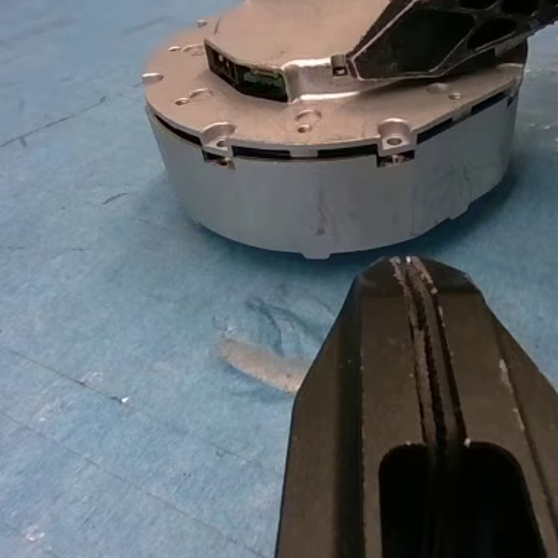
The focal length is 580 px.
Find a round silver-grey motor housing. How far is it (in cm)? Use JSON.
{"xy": [292, 154], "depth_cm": 11.4}
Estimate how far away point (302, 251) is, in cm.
12.9
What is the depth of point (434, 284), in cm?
8.6
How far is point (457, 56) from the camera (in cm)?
11.8
